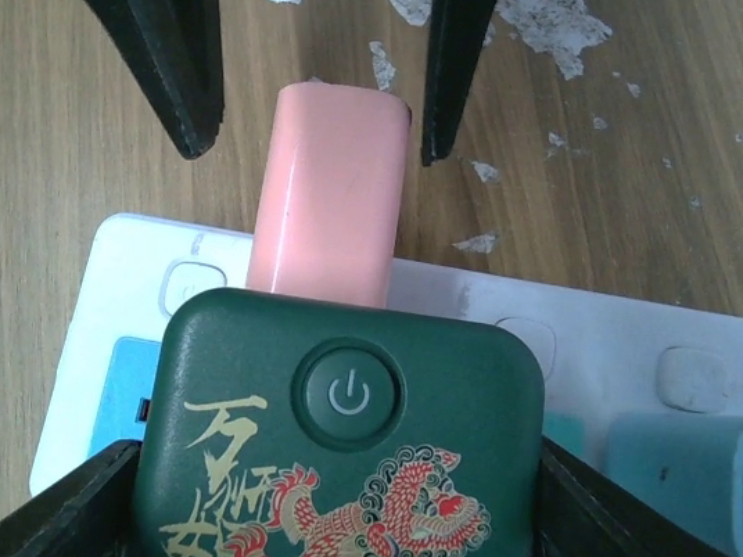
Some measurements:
Q1. How far is the pink block at (337,157) in front of your fingers, counting only the gripper's forward direction?
A1. 28 millimetres

Q2. what's the in-plane offset to the pink block at (337,157) from the tool tip's line
A2. Right: 2 millimetres; up: 48 millimetres

